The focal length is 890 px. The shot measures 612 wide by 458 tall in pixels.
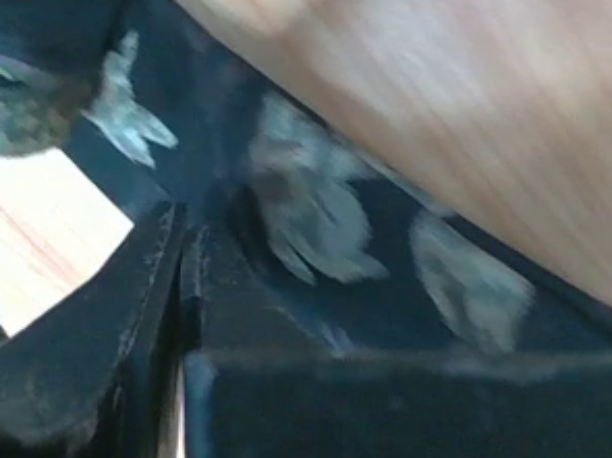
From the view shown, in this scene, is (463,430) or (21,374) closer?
(463,430)

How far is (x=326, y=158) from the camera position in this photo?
14.9 cm

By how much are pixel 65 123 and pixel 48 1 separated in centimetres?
2.6

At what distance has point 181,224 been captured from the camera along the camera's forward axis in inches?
5.55

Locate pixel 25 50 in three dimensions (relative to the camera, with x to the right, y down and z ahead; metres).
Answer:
(-0.045, -0.029, 0.139)

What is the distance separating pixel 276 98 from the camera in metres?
0.151

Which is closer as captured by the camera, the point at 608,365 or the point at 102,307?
the point at 608,365

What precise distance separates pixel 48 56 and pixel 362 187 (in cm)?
5.6

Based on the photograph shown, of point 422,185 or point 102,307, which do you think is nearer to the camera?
point 102,307

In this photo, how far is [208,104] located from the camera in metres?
0.156

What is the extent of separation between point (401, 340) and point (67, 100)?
0.229 ft

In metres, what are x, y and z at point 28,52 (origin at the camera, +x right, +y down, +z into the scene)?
(-0.045, -0.028, 0.139)

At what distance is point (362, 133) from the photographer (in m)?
0.149

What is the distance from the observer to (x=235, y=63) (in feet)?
0.504

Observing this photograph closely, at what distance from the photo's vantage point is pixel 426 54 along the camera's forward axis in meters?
0.137

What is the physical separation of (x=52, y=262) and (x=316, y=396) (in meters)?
0.181

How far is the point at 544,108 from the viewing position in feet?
0.430

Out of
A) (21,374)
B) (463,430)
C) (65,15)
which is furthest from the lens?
(65,15)

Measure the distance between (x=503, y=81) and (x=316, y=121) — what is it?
0.033m

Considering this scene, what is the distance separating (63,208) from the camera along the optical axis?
196 mm

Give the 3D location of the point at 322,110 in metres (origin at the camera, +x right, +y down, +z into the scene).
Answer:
(0.003, -0.020, 0.151)

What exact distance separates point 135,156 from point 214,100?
0.077 feet

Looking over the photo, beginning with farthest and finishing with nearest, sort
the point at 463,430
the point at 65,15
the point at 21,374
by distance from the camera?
the point at 65,15, the point at 21,374, the point at 463,430
